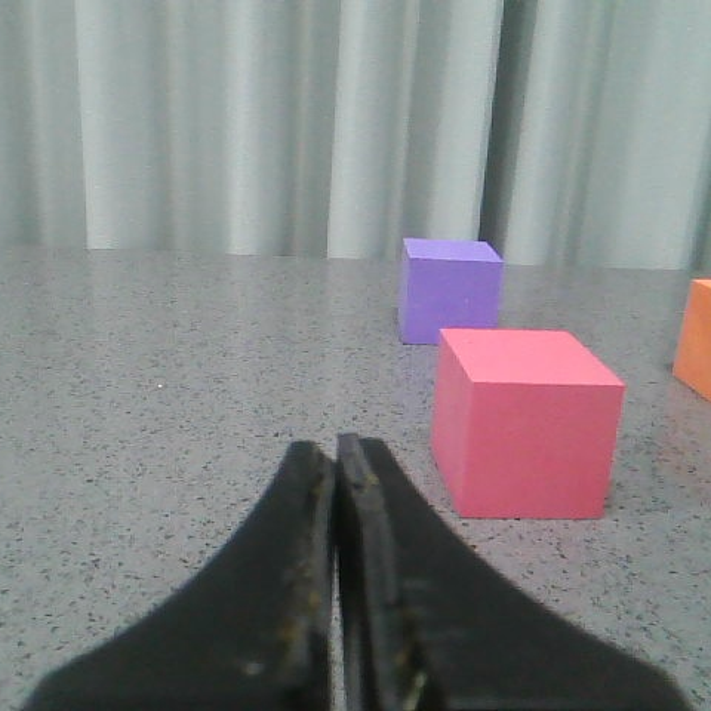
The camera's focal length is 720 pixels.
<question>The red-pink cube at x=528, y=406: how wide?</question>
<answer>8.0 cm</answer>
<question>From the camera, how far is the red-pink cube at x=528, y=406?</question>
<answer>28.3 cm</answer>
